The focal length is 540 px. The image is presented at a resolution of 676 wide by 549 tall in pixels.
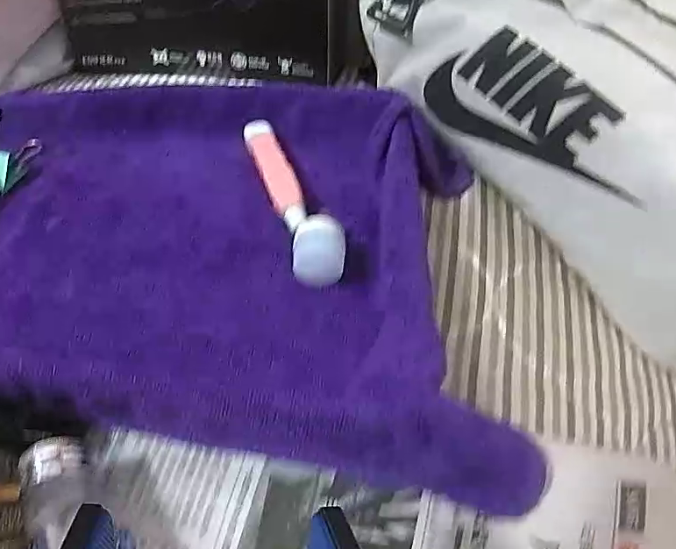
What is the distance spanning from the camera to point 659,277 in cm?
21.8

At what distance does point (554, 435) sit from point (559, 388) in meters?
0.03

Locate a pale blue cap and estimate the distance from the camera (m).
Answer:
(318,249), 0.235 m

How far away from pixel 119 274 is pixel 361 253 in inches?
4.60

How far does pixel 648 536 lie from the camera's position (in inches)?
6.71

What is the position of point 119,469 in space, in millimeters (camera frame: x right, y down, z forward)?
(-82, 73, 182)

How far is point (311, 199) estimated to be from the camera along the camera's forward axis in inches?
11.34

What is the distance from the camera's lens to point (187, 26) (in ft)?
1.19

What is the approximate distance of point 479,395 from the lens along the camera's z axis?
22.1cm

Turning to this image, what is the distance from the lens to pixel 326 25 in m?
0.35

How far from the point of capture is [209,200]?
283mm

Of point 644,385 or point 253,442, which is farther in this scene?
point 644,385

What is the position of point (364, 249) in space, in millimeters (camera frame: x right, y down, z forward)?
(13, -12, 264)

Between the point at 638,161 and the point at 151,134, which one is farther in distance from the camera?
the point at 151,134

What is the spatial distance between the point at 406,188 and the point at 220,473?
0.503 ft

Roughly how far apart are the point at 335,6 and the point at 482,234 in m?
0.19

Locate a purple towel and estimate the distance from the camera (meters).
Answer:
[130,278], 0.242 meters

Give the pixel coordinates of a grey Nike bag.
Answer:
(621, 138)

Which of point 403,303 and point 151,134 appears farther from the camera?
point 151,134

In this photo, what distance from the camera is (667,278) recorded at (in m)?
0.21

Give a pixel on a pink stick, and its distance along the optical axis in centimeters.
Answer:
(274, 177), 28.1 centimeters
